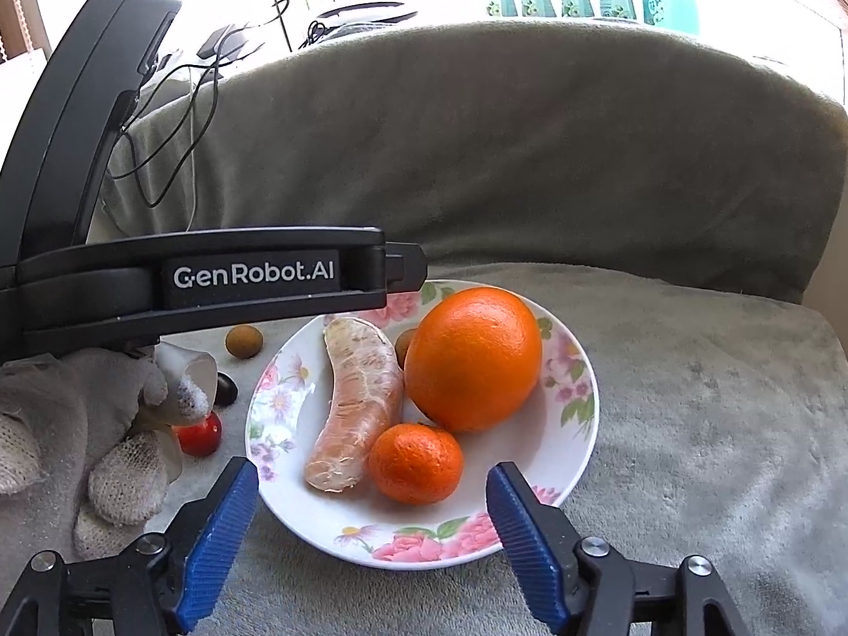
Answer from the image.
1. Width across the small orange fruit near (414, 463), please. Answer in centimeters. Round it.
4 centimeters
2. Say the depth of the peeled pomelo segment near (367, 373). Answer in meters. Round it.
0.21 meters
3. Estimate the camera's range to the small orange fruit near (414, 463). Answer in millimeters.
155 millimeters
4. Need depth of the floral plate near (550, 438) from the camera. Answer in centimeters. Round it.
17 centimeters
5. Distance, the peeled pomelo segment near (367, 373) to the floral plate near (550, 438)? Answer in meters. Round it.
0.10 meters
